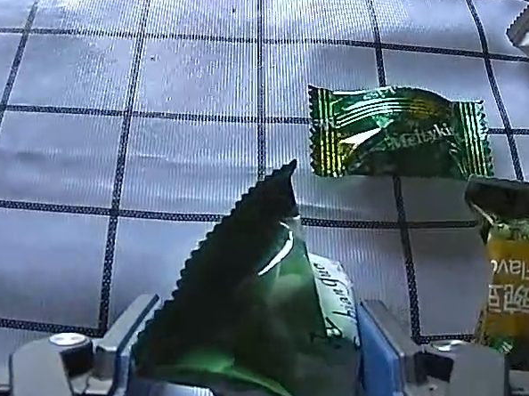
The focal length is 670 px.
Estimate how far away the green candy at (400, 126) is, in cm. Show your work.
Physical span ≈ 2.6 cm
Edges: (400, 175), (401, 86)
Span in the image = √((401 - 400)² + (175 - 86)²) = 89 px
Depth = focal length × physical span / span in the image = 670 × 2.6 / 89 = 19.6 cm
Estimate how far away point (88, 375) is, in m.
0.096
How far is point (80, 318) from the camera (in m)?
0.159
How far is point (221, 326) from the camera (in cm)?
12.6
